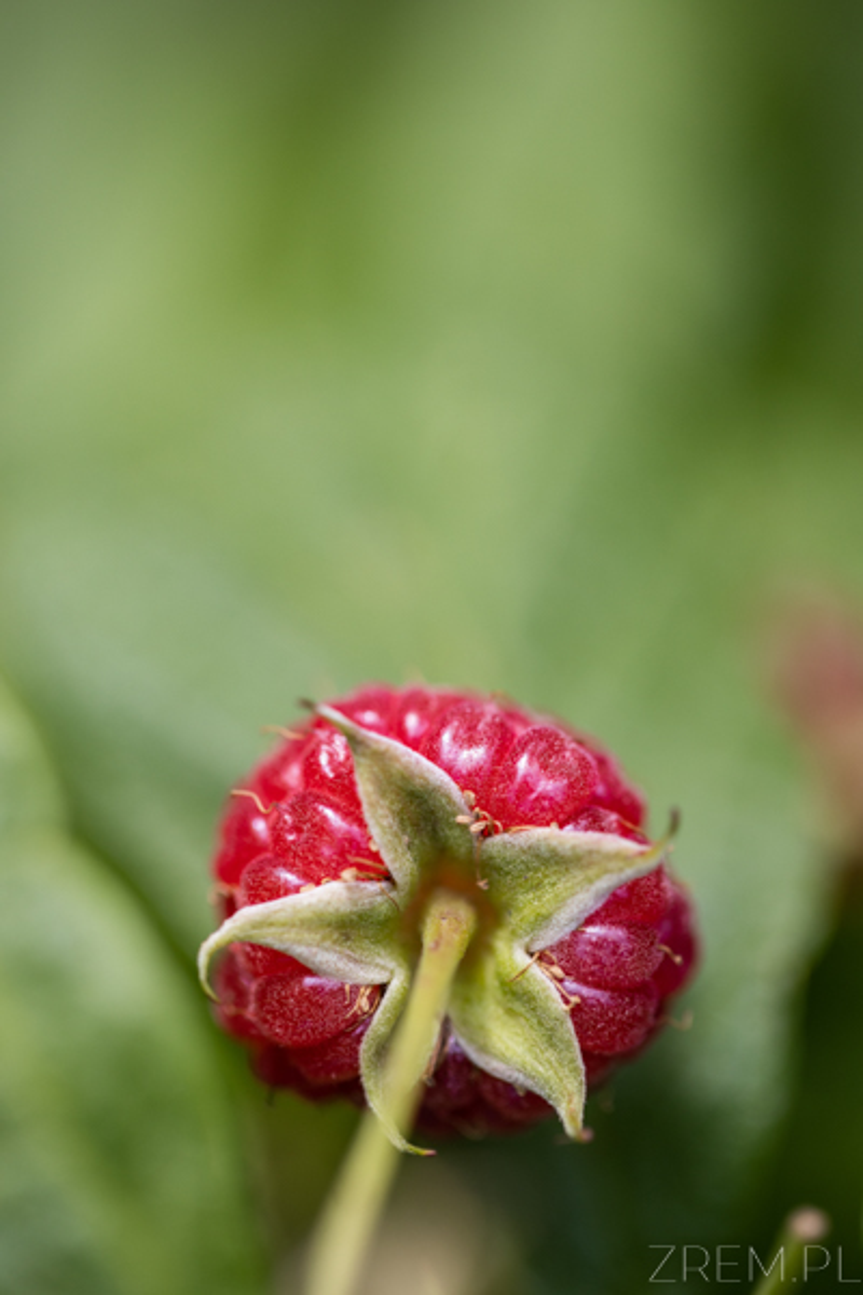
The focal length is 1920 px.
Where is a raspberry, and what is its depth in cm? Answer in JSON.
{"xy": [499, 803], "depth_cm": 7.8}
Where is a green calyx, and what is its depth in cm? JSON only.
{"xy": [462, 944], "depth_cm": 7.5}
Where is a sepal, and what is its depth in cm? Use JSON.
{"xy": [320, 931], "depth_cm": 7.6}
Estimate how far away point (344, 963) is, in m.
0.076
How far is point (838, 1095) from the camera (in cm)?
10.6
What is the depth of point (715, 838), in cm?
10.6
